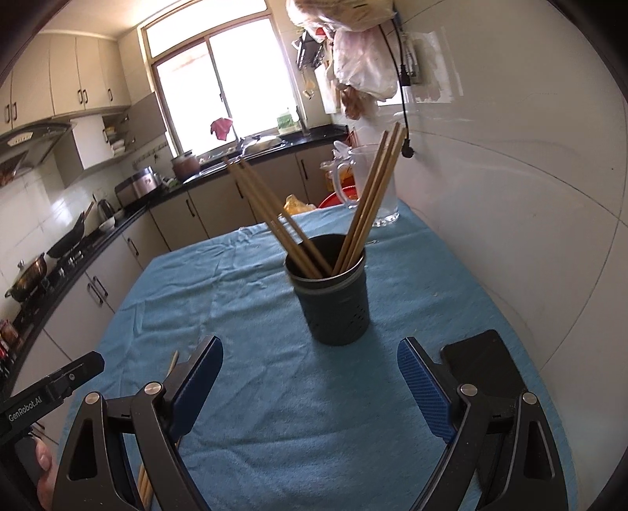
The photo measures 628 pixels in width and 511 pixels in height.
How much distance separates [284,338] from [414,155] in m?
0.598

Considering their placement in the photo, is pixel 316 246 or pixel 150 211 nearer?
pixel 316 246

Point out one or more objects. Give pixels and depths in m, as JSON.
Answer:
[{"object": "holder", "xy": [333, 303], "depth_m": 0.220}]

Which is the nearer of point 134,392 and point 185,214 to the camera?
point 134,392

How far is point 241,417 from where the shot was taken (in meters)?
0.211

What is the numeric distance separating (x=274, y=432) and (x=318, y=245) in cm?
20.0

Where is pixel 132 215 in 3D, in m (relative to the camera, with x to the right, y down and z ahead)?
(-1.151, -0.367, 1.225)

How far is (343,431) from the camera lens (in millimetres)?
181

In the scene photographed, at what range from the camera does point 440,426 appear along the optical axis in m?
0.061

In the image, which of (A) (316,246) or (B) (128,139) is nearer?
(A) (316,246)

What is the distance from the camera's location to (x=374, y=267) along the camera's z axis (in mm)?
356

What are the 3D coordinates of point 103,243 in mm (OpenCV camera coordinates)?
(-1124, -157, 948)

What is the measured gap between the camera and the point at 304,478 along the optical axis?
14.9cm

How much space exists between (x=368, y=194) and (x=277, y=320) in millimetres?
199

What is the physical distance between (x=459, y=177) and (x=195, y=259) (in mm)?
622

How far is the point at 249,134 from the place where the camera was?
170.7 cm

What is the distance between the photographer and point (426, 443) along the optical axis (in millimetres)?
149

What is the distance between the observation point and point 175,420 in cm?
5.9
